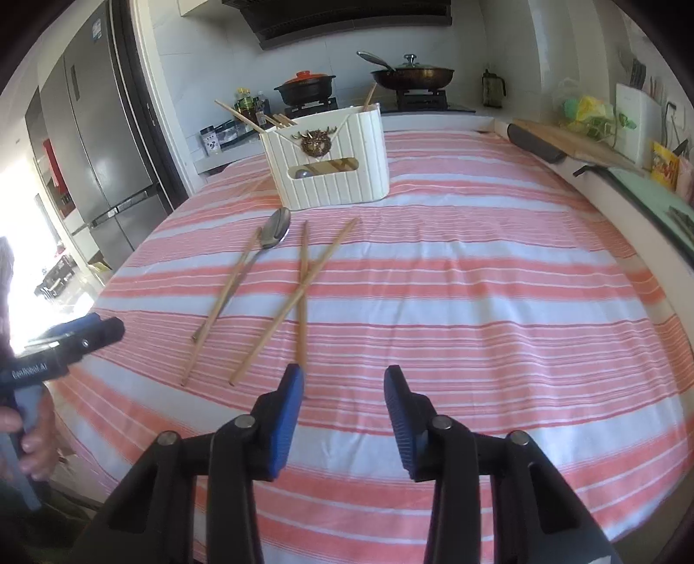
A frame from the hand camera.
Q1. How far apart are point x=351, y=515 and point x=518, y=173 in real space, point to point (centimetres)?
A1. 52.1 cm

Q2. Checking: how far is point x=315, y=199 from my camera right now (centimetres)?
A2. 35.2 cm

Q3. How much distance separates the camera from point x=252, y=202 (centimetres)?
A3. 42.8 cm

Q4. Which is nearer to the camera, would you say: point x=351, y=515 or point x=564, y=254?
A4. point x=351, y=515

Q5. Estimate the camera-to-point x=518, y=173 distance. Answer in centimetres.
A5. 35.8 cm

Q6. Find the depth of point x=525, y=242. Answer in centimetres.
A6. 23.1 cm

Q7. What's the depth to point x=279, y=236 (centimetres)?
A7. 30.5 cm

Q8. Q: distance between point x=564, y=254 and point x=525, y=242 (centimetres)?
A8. 4.9 cm

